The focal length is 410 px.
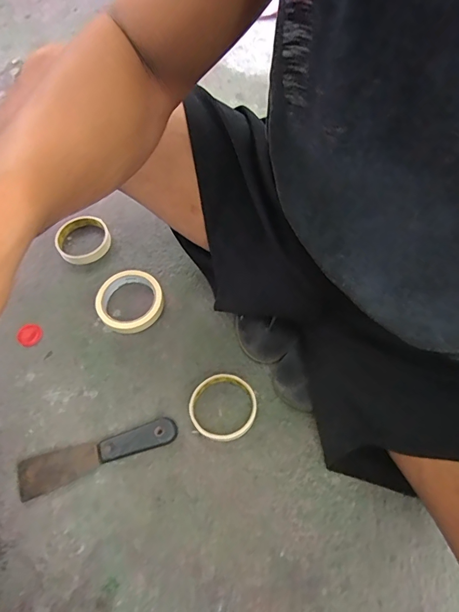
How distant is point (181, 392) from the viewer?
55.2 centimetres

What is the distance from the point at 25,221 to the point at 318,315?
1.064ft

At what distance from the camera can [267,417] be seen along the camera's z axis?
526 mm

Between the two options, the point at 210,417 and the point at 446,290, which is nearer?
the point at 446,290

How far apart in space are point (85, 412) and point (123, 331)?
0.122 metres

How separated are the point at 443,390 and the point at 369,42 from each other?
11.66 inches

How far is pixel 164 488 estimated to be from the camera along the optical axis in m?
0.496

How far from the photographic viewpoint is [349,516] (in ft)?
1.553

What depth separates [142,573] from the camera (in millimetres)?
455

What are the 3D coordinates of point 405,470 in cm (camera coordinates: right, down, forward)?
(15.9, 14.9, 36.9)

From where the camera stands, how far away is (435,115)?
9.11 inches

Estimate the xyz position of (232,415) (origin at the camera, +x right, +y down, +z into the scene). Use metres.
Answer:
(0.004, 0.143, 0.534)

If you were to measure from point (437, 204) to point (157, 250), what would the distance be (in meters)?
0.475

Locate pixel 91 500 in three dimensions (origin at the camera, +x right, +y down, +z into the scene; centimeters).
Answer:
(-16.6, 23.3, 49.0)

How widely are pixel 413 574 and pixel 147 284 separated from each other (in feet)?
1.623

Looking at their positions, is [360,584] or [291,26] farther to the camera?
[360,584]

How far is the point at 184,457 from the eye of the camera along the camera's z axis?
0.512 m

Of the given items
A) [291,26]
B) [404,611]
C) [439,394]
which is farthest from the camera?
[404,611]

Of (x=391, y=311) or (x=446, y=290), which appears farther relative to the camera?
(x=391, y=311)

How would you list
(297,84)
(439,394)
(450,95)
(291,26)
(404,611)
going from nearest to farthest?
(450,95)
(291,26)
(297,84)
(439,394)
(404,611)

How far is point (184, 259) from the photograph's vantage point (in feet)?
2.147

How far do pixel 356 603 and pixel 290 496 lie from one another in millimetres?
122

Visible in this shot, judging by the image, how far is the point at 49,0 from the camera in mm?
1044
